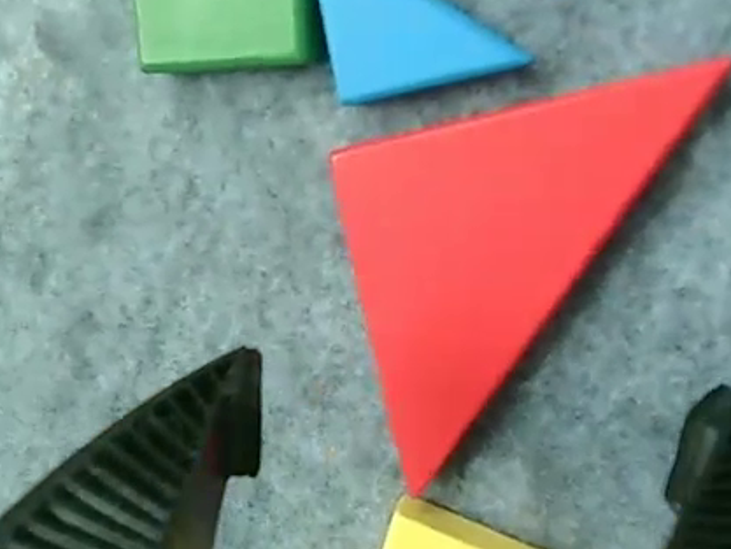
Say which is more distant from the camera: the blue triangle at [388, 20] or pixel [241, 146]. Answer: pixel [241, 146]
How far is it from the red triangle at [493, 232] over to the blue triangle at [388, 20], in m? Leave out the unit. Answer: 0.041
Distance of pixel [703, 35] from camera < 0.2 m? Yes or no? Answer: Yes
What's the range from the camera to the red triangle at [493, 232], in m? Leave out the unit. Answer: 0.138
Not the pixel distance, the real one: how far is pixel [342, 11] from pixel [246, 527], in m? Leave out the unit. Answer: 0.114
Which has the larger distance to the camera, pixel [212, 314] or pixel [342, 11]? Answer: pixel [212, 314]
